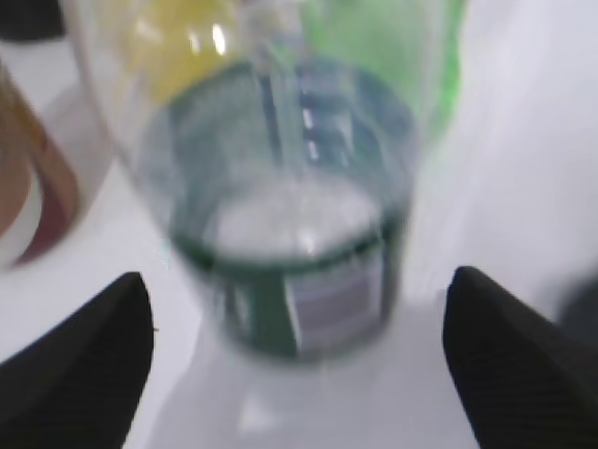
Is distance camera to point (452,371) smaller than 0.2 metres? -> Yes.
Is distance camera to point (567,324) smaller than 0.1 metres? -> No.
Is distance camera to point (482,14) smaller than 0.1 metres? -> No.
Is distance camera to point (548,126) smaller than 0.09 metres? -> No.
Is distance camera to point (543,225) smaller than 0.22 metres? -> Yes.
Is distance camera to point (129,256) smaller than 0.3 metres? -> Yes.
